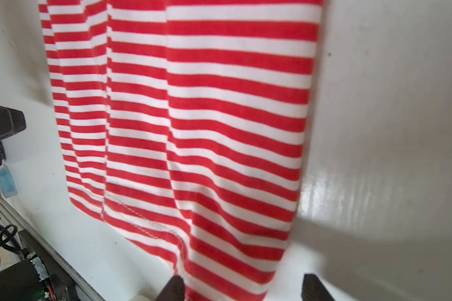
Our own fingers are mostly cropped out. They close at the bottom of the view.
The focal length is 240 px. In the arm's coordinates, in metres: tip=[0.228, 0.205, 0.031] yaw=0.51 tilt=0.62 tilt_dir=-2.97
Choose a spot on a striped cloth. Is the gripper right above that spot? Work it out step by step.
Striped cloth: at (181, 30)
Spot straight below the gripper: (255, 269)
Gap right in the picture ≈ -0.029 m
Gap up in the picture ≈ 0.092 m
Picture right, in the arm's axes = (cos(yaw), sin(yaw)) = (cos(0.51), sin(0.51)) = (0.873, 0.488)
Picture up, in the arm's axes = (-sin(yaw), cos(yaw)) = (-0.488, 0.873)
Move = gap right * picture right + gap up * picture up = -0.029 * (0.873, 0.488) + 0.092 * (-0.488, 0.873) = (-0.070, 0.066) m
Target = tip + move = (0.228, 0.205) + (-0.070, 0.066) = (0.158, 0.271) m
Length of the move = sqrt((-0.070)^2 + 0.066^2) = 0.096 m
Lined up (within 0.02 m)? 0.096 >= 0.02, so no
